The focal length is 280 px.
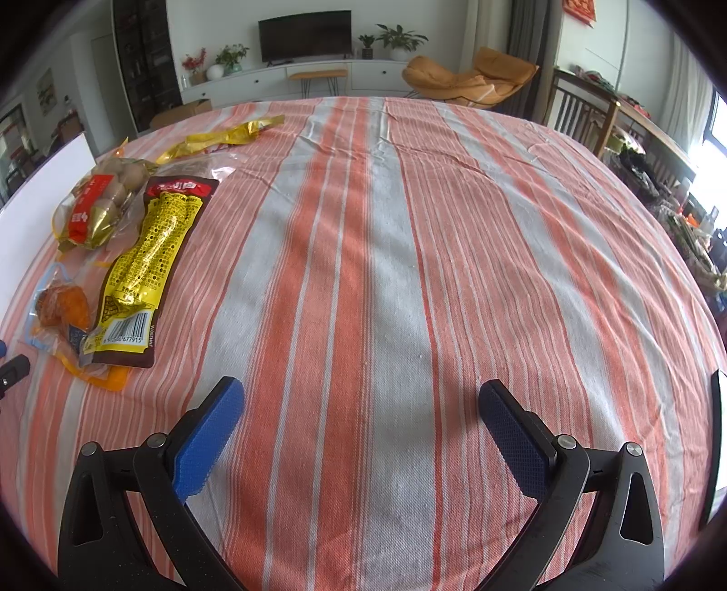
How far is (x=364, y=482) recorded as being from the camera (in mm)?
90

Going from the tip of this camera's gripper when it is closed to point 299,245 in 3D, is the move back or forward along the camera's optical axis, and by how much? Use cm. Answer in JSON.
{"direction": "forward", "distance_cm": 3.5}

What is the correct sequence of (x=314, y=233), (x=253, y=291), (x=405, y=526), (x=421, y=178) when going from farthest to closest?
(x=421, y=178) → (x=314, y=233) → (x=253, y=291) → (x=405, y=526)

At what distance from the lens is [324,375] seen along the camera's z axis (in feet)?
0.383

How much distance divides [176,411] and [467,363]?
136 millimetres

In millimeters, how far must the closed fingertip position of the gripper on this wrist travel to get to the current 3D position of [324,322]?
32

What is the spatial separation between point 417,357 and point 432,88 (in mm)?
1758

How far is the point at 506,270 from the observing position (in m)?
0.153

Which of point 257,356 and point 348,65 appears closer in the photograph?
point 257,356

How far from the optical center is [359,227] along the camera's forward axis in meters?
0.175

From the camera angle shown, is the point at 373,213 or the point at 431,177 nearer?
the point at 373,213

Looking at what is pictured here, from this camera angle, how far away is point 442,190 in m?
0.204

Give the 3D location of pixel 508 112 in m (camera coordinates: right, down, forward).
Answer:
(1.246, -1.573, 1.723)

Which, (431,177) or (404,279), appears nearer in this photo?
(404,279)

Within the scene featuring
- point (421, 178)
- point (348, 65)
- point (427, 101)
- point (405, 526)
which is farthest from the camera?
point (348, 65)

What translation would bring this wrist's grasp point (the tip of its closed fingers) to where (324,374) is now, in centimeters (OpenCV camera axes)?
(-1.7, -0.4, -1.2)

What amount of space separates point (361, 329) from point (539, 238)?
5.88 inches

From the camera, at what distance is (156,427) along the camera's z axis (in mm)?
97

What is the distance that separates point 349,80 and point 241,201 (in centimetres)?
259.7

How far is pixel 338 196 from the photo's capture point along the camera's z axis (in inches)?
7.66

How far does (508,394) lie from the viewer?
8.9cm

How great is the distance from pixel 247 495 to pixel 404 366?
8.7 cm

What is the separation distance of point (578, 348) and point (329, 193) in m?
0.196

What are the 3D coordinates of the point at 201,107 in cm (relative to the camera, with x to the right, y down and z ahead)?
(-150.8, -182.9, 187.4)

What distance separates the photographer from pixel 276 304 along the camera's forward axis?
138 mm

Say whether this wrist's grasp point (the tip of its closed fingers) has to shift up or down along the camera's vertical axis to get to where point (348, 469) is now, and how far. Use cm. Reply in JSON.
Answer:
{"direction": "down", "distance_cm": 2.8}

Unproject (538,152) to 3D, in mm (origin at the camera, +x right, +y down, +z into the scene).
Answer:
(241, -198, 283)
